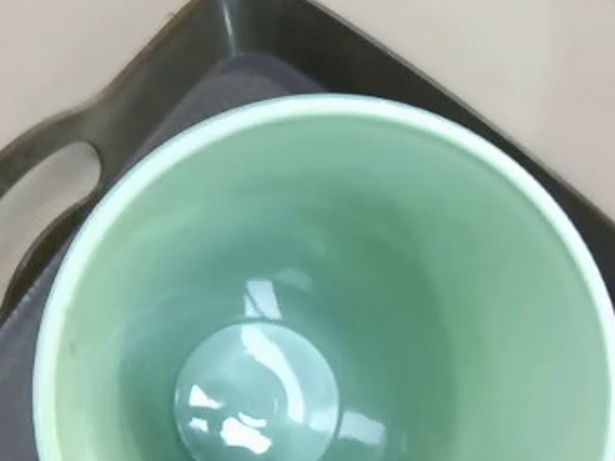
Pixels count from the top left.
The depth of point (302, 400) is 215 millimetres.
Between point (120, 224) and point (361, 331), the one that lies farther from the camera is point (361, 331).
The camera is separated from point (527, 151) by 268 millimetres.
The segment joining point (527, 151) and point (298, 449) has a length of 154 millimetres.
